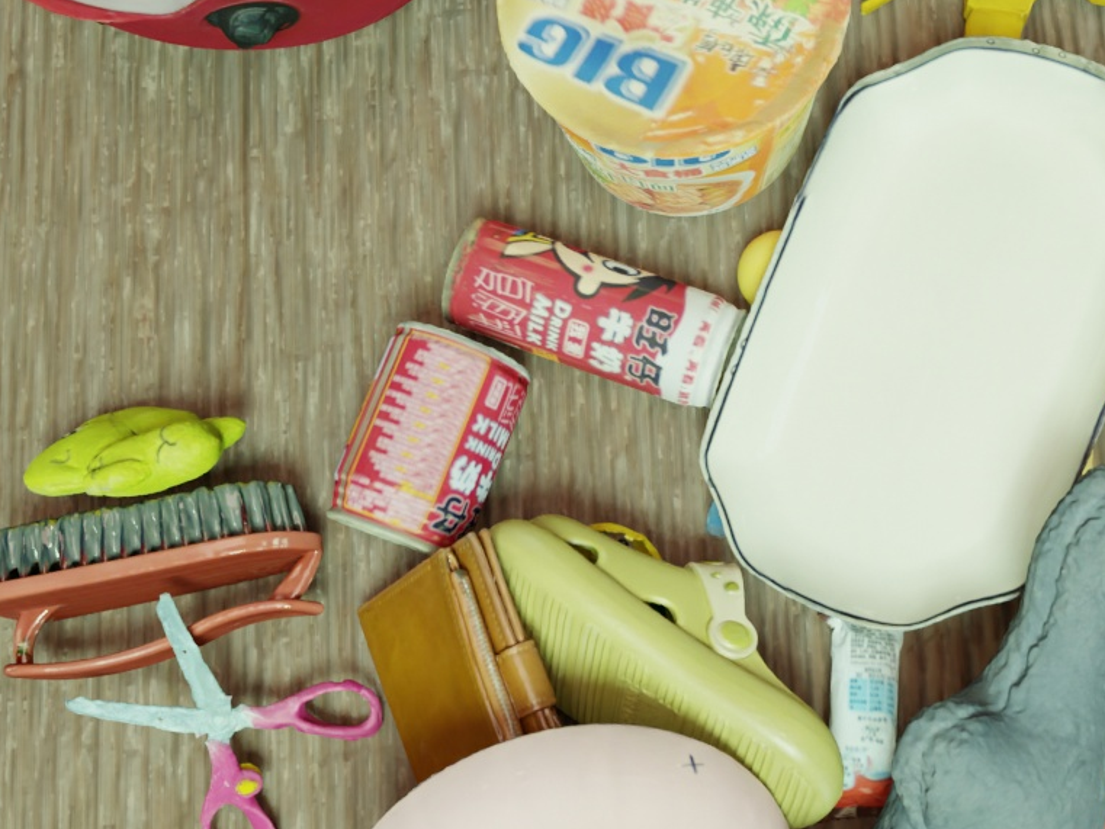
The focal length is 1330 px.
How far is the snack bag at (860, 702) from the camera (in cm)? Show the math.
Edges: (864, 625), (869, 808)
Real size ≈ 8.3 cm
Size in pixels = √((869 − 864)² + (808 − 625)²) = 183 px
Depth = focal length × real size / size in pixels = 1330 × 8.3 / 183 = 60.3 cm
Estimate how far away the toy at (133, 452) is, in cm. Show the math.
Edges: (23, 479), (244, 422)
Real size ≈ 10.3 cm
Size in pixels = √((244 − 23)² + (479 − 422)²) = 228 px
Depth = focal length × real size / size in pixels = 1330 × 10.3 / 228 = 60.1 cm
